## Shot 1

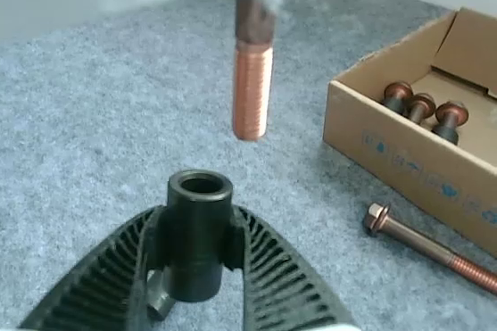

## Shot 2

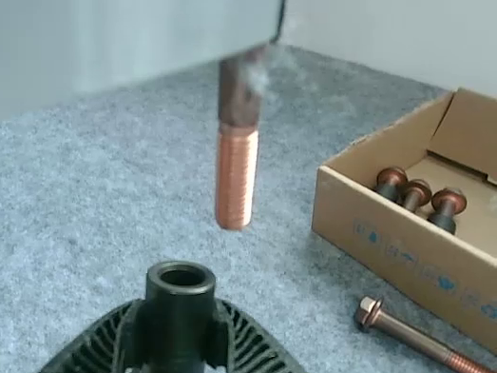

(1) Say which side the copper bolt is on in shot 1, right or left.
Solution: right
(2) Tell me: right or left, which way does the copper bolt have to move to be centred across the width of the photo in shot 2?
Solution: left
